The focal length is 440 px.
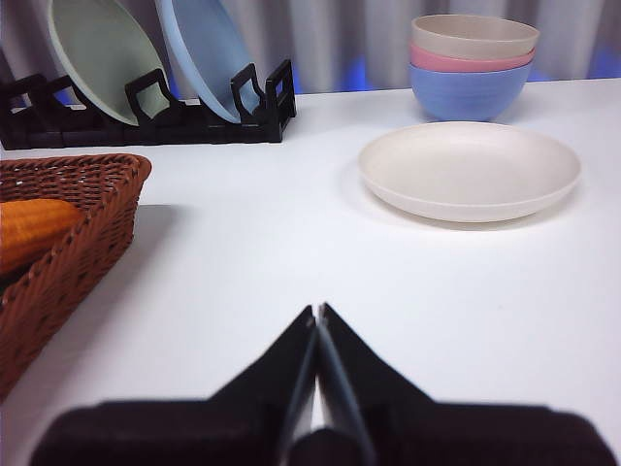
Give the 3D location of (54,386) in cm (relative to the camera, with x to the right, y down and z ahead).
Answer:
(-15.4, 9.1, 25.7)

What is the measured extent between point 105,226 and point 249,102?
0.377m

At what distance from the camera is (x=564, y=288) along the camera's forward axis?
29.8 cm

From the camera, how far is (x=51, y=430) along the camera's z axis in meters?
0.054

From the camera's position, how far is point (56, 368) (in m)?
0.269

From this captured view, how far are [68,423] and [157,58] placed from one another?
0.726 metres

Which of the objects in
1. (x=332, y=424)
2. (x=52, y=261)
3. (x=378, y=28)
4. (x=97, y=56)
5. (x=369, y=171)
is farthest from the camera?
(x=378, y=28)

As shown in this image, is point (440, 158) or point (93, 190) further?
point (440, 158)

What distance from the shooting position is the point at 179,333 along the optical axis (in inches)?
11.36

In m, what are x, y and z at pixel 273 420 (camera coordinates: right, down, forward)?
(-0.007, 0.029, 0.066)

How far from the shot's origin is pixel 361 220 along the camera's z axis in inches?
15.53

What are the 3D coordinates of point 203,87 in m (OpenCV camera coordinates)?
(-0.134, -0.168, 0.512)

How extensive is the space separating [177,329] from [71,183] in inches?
7.60

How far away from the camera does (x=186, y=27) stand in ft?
1.812

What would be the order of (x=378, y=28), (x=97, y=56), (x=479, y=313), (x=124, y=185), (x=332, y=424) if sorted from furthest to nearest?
(x=378, y=28)
(x=97, y=56)
(x=124, y=185)
(x=479, y=313)
(x=332, y=424)

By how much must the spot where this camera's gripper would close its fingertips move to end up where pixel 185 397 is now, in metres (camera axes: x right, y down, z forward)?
(-0.075, 0.063, 0.122)

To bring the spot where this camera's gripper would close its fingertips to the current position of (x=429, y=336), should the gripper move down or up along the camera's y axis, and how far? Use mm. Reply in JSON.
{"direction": "down", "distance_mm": 35}

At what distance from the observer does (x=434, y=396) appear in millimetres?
234

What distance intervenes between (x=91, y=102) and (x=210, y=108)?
0.474 ft

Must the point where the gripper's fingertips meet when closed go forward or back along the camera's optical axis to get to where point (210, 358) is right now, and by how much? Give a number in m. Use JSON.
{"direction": "forward", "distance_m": 0.145}

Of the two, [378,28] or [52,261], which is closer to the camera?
[52,261]

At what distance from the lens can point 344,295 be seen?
30.9cm

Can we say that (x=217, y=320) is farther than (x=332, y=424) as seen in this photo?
Yes

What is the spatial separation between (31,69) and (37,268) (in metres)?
0.706

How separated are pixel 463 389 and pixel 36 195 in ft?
1.273

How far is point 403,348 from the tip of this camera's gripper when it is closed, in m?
0.155

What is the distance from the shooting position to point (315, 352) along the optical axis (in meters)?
0.112
